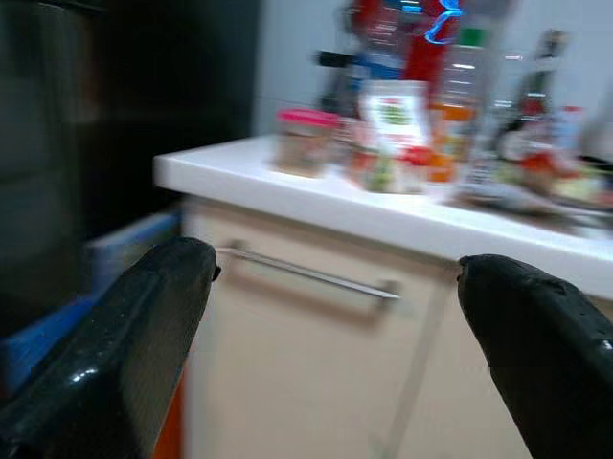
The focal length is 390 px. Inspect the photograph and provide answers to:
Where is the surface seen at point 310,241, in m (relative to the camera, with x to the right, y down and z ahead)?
(0.005, 0.020, 0.442)

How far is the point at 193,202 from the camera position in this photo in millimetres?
487

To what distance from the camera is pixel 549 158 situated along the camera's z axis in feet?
1.302

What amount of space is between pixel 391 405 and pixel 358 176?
0.283 metres

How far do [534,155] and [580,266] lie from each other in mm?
145

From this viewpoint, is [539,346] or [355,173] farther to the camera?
[355,173]

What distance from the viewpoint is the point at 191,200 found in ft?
1.603

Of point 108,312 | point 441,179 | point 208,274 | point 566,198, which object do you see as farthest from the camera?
point 441,179

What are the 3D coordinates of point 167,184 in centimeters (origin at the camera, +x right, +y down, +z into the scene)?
(-17.2, -4.9, 48.3)

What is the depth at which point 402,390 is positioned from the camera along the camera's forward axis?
462mm

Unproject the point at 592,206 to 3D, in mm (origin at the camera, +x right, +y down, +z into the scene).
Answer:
(283, -17, 382)

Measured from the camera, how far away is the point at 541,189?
392mm

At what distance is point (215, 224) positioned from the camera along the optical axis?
1.600 ft

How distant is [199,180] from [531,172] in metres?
0.368

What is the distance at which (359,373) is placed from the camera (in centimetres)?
47.6

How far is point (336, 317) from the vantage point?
1.515 ft

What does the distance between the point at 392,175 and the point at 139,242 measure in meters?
0.289

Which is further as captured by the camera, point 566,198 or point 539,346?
point 566,198

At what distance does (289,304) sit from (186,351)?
1.299 feet

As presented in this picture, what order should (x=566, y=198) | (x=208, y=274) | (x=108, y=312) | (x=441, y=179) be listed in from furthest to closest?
(x=441, y=179) → (x=566, y=198) → (x=208, y=274) → (x=108, y=312)

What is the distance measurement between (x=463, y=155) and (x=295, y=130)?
0.215 metres

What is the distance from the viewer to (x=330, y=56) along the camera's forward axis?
0.814 m
